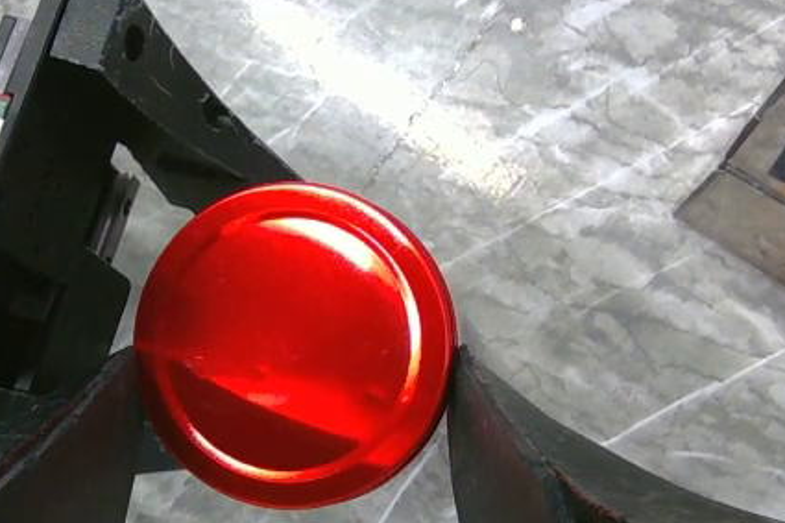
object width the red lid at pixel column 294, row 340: 6 centimeters
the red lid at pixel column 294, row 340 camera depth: 14 centimeters
